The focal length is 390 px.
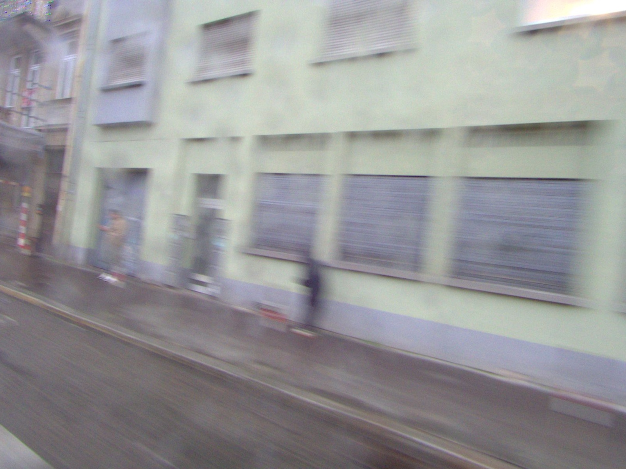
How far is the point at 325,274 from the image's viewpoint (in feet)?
21.0

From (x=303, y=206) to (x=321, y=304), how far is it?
2.07m

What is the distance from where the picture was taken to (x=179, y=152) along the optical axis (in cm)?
929

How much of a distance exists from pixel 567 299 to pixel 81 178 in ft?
40.0

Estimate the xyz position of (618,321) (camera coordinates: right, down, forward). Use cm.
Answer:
(388, 107, 501)

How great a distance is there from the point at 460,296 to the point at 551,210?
1732 millimetres

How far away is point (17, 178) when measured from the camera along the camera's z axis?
1227cm

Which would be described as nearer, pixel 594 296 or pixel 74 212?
pixel 594 296

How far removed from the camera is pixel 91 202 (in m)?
11.0

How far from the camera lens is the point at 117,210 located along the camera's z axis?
10731 mm

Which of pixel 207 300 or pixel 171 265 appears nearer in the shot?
pixel 207 300

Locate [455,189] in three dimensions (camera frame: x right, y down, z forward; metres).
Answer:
(2.25, -0.69, 6.23)

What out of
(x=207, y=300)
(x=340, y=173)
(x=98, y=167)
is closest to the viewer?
(x=340, y=173)

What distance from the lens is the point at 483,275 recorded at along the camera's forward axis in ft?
19.7

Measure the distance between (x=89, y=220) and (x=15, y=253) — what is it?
11.6 feet

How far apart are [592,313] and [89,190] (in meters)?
12.0

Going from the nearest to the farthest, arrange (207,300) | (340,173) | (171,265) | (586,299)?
(586,299) → (340,173) → (207,300) → (171,265)

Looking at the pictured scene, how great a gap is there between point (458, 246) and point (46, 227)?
42.9ft

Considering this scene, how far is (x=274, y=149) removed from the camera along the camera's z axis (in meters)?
8.13

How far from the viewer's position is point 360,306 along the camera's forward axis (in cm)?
669

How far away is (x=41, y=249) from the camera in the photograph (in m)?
12.8

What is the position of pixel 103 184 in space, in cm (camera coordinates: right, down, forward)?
(-617, -141, 1119)

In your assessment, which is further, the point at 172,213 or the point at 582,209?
the point at 172,213
